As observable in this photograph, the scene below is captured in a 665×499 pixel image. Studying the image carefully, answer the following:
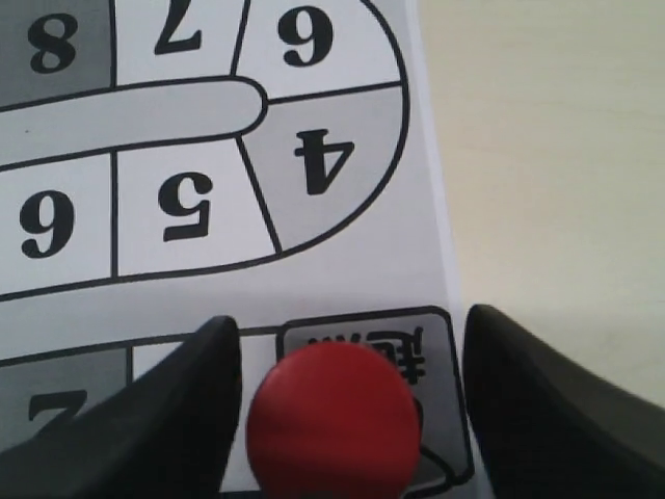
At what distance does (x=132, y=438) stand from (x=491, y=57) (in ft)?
0.517

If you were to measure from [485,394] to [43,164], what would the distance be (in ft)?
0.530

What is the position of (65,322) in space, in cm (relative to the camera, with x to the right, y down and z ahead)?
(-8.5, 3.0, 16.6)

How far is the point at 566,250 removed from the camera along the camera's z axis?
0.156 meters

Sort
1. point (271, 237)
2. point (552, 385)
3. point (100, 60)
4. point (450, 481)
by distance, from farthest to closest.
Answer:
point (100, 60) > point (271, 237) > point (450, 481) > point (552, 385)

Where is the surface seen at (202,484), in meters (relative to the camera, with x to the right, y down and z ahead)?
(-0.023, 0.046, 0.093)

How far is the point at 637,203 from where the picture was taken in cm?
15.8

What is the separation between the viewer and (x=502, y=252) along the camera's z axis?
158mm

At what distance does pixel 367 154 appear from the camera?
16.9 cm

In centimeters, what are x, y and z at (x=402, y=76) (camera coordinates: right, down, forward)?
(2.4, -5.2, 17.5)

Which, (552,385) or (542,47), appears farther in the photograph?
(542,47)

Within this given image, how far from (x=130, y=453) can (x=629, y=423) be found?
63 mm

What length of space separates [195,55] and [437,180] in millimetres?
97

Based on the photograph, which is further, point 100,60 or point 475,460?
point 100,60

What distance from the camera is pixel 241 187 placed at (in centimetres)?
17.1

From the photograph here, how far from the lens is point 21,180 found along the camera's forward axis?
7.05 inches

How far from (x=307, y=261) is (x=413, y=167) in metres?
0.046

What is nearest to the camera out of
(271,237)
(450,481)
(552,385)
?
(552,385)

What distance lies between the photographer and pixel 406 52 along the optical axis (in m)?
0.177

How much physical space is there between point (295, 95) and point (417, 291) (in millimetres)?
79

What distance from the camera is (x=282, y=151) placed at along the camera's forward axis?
173mm

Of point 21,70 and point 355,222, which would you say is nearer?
point 355,222

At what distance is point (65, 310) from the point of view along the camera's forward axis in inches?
6.56
